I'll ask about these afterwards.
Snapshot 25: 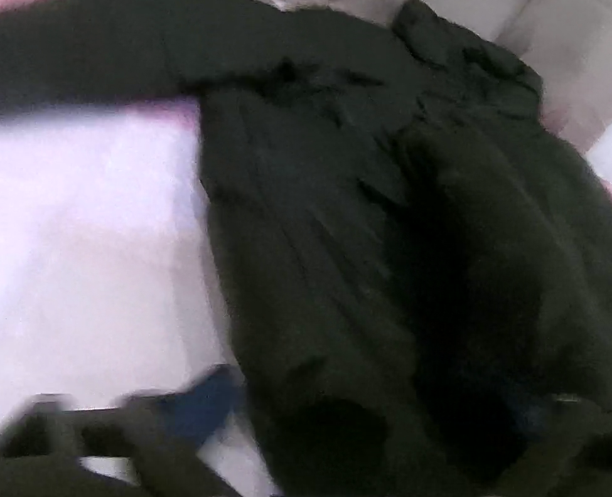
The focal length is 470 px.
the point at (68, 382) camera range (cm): 14
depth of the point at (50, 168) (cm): 20
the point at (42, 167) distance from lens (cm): 20
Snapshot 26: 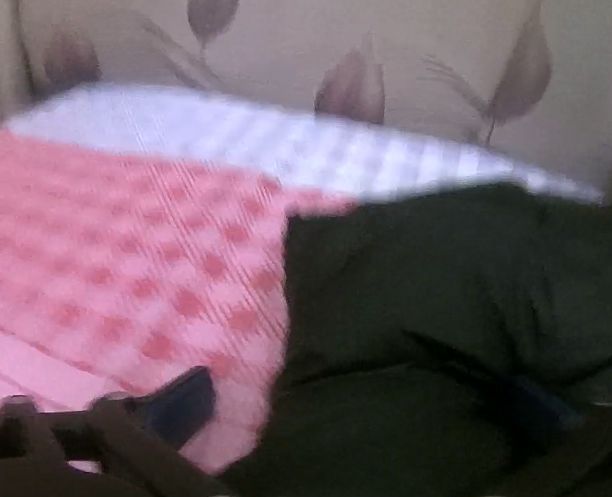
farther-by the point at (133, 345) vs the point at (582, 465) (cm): 11
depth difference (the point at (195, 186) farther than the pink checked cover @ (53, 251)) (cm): 6
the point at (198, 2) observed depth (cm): 34
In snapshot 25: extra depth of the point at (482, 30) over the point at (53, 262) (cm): 41
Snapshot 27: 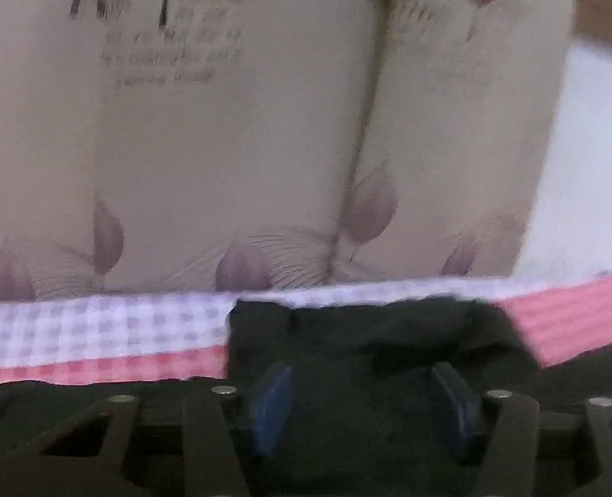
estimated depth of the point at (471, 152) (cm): 46
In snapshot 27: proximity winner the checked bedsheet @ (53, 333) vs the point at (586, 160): checked bedsheet @ (53, 333)
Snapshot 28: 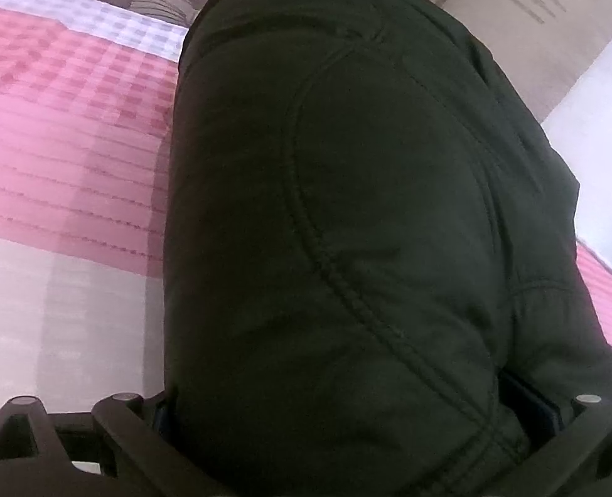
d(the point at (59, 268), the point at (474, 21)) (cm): 53
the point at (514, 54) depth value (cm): 54
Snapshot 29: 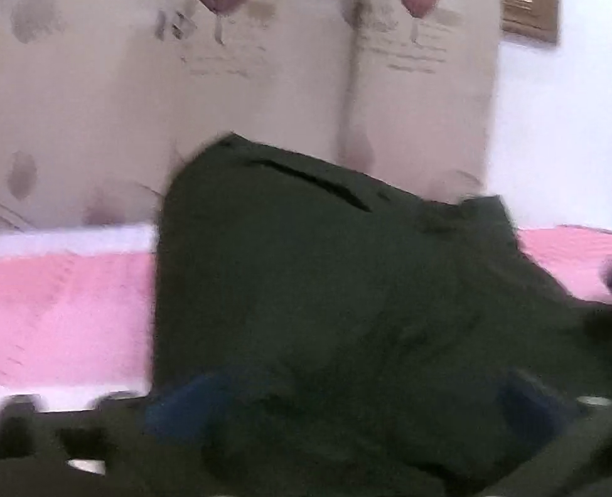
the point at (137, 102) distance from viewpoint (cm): 62
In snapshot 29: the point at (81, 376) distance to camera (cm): 30
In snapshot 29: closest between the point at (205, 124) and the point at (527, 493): point at (527, 493)
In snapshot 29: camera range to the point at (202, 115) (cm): 61
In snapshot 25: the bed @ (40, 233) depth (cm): 17
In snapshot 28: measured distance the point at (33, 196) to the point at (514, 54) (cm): 58
